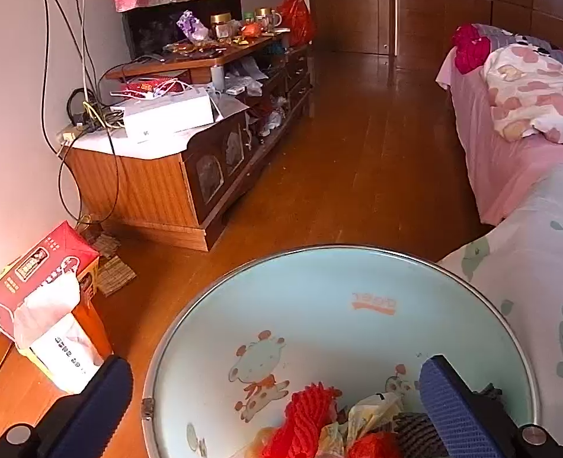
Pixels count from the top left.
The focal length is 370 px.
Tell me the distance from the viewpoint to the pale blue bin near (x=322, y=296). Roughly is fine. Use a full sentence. Judging by eye, the pale blue bin near (x=322, y=296) is 28 centimeters from the camera.
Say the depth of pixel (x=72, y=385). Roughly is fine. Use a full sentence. The z-distance from the camera to pixel (x=72, y=385) is 72 centimeters.
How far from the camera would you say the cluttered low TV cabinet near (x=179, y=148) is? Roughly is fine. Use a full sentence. From where the picture was taken, the cluttered low TV cabinet near (x=179, y=148) is about 92 centimeters away.
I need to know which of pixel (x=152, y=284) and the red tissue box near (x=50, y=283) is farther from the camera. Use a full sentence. Looking at pixel (x=152, y=284) and the red tissue box near (x=50, y=283), the one further back is pixel (x=152, y=284).
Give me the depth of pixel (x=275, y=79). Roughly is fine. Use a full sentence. Measured from the camera, pixel (x=275, y=79) is 156 centimeters away.
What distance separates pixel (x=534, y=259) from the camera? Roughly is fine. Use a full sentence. The camera sees pixel (x=534, y=259) at a depth of 22 centimeters.
